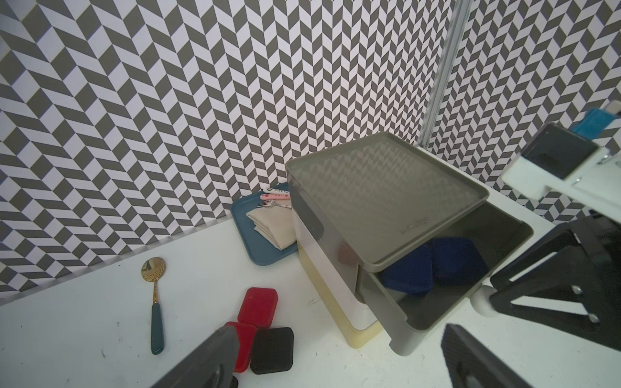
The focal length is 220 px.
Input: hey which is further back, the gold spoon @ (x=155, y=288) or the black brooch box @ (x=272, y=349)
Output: the gold spoon
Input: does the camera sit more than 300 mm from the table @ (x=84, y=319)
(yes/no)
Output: yes
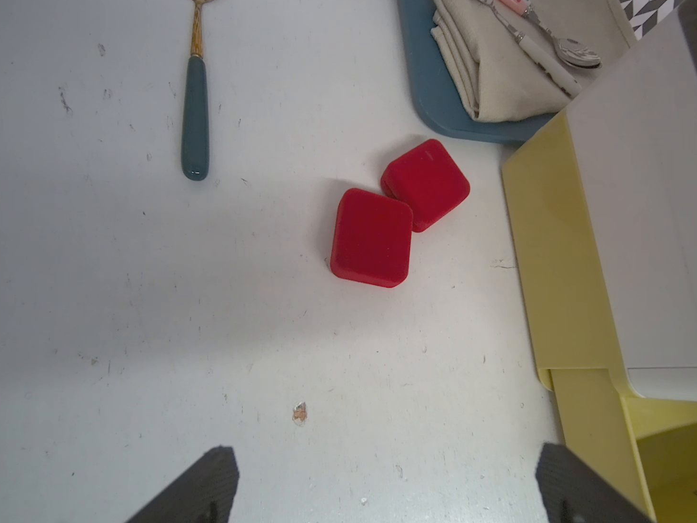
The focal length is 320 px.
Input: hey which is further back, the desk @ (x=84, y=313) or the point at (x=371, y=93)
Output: the point at (x=371, y=93)
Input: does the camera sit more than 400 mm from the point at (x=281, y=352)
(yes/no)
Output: no
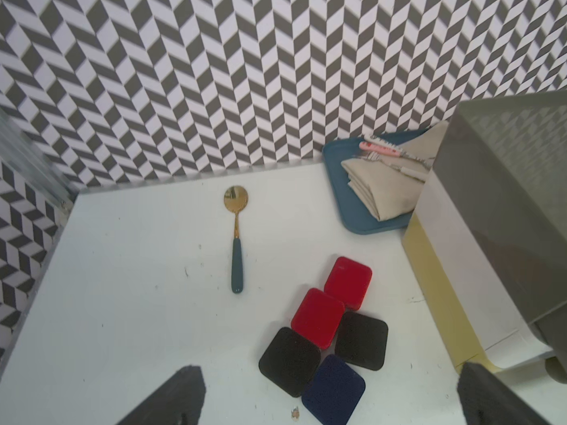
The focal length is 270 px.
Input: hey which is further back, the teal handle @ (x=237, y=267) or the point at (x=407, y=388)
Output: the teal handle @ (x=237, y=267)
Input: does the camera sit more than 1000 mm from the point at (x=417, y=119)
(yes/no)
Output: no
